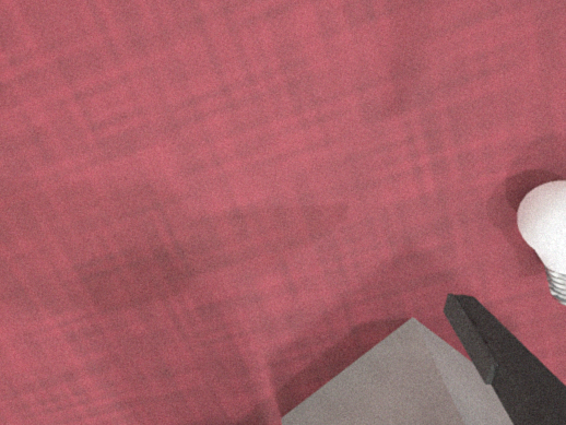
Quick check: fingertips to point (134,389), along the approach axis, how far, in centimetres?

About 4.6cm.

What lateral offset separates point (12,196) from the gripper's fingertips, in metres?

My estimate is 0.067m left.

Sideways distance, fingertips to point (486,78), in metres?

Should be 0.078m right.

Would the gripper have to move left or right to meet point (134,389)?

Left, I think.

